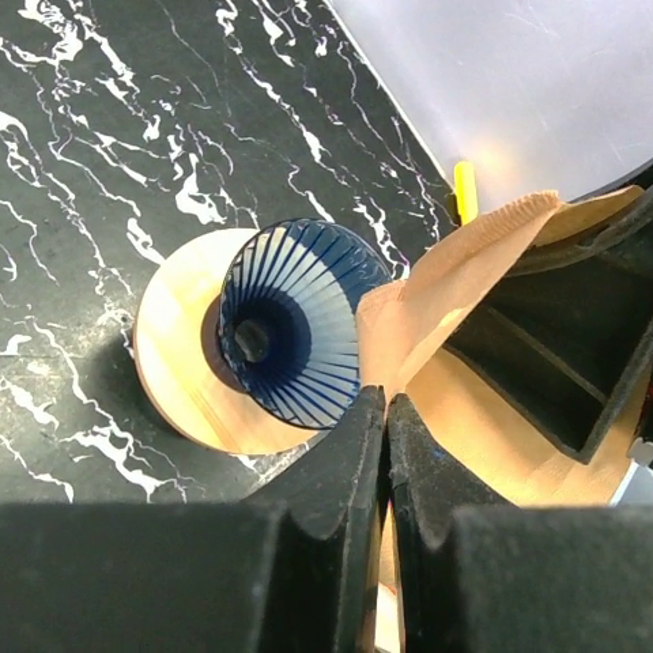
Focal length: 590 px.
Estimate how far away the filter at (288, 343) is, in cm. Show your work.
Real size: about 9.9 cm
Edge pixels: (269, 411), (323, 222)
Size in pixels = sqrt((323 - 269)^2 + (411 - 222)^2) = 197 px
Distance from the camera = focal length * real size / size in pixels = 590 * 9.9 / 197 = 29.6 cm
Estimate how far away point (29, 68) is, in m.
0.404
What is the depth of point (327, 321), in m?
0.330
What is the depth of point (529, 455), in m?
0.179
